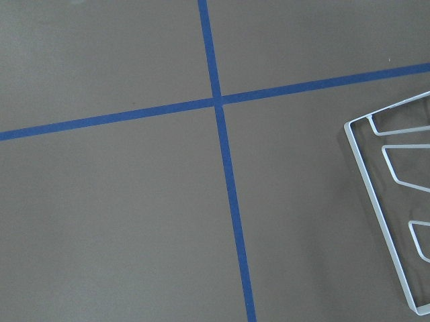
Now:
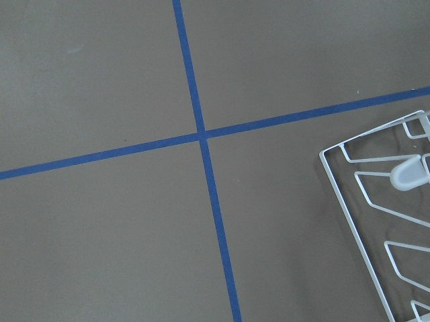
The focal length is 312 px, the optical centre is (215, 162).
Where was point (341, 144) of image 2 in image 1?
[369, 115]
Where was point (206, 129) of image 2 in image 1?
[222, 94]
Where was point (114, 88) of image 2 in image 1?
[122, 45]
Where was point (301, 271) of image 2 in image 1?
[318, 249]
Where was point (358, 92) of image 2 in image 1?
[389, 59]
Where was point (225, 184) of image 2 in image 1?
[241, 155]
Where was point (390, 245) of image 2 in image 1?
[414, 225]
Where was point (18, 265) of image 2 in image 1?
[15, 234]
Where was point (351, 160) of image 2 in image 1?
[378, 133]
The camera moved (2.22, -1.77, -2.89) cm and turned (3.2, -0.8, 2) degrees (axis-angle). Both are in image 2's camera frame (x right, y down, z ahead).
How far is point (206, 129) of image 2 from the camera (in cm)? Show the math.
Same point in image 1: (222, 94)
Lens distortion: small
With the camera's turn undone = (222, 94) rotated by (-3.2, 0.8, -2) degrees = (224, 112)
Shift in x = 224 - 206 = 18 px
Pixels from centre = 224 - 215 = 9 px
Depth = (focal length × move right - pixels from centre × move ahead) / shift = (312 × 2.22 - 9 × (-2.89)) / 18 = (692.64 - (-26.01)) / 18 = 718.65 / 18 = 39.9 cm
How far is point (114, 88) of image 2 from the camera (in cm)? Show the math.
Same point in image 1: (122, 45)
Lens distortion: small
With the camera's turn undone = (122, 45) rotated by (-3.2, 0.8, -2) degrees = (125, 68)
Shift in y = 68 - 88 = -20 px
Pixels from centre = 68 - 162 = -94 px
Depth = (focal length × move down - pixels from centre × move ahead) / shift = (312 × (-1.77) - (-94) × (-2.89)) / (-20) = (-552.24 - 271.66) / (-20) = -823.9 / (-20) = 41.2 cm
